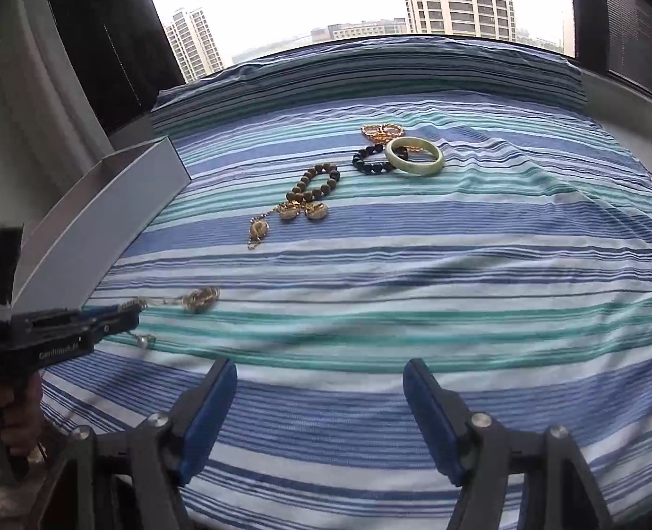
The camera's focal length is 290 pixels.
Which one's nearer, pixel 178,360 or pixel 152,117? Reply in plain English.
Between pixel 178,360 and pixel 152,117, the one closer to the camera is pixel 178,360.
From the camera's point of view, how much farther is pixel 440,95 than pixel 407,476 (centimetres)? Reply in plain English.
The depth of pixel 440,95 exceeds that of pixel 407,476 by 37.9 cm.
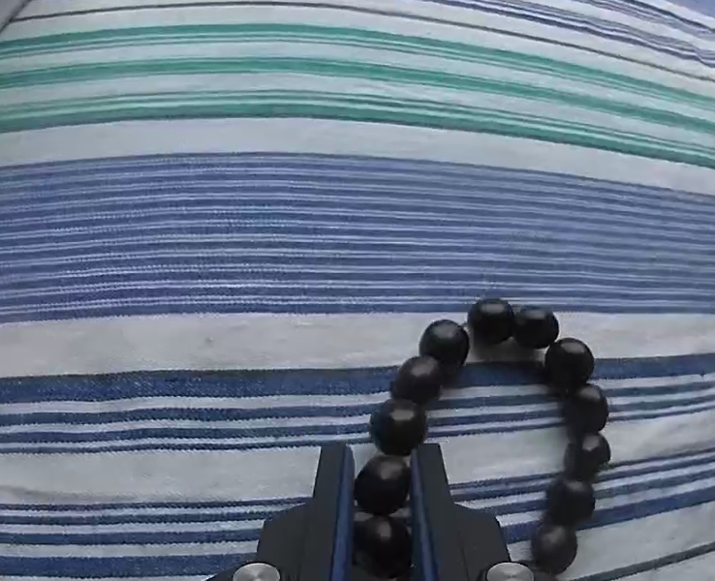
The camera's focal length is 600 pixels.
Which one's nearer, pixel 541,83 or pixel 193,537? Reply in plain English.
Between pixel 541,83 and pixel 193,537, the one closer to the camera is pixel 193,537.
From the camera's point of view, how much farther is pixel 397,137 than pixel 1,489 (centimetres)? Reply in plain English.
The depth of pixel 397,137 exceeds that of pixel 1,489 by 7.1 cm.
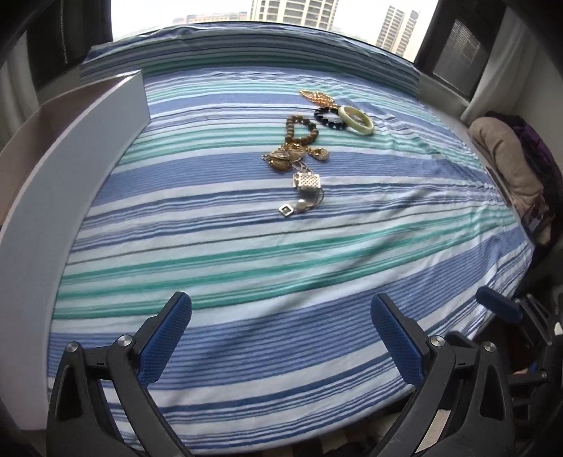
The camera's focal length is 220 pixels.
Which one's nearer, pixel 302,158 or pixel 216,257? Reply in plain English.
Between pixel 302,158 and pixel 216,257, the one closer to the camera is pixel 216,257.
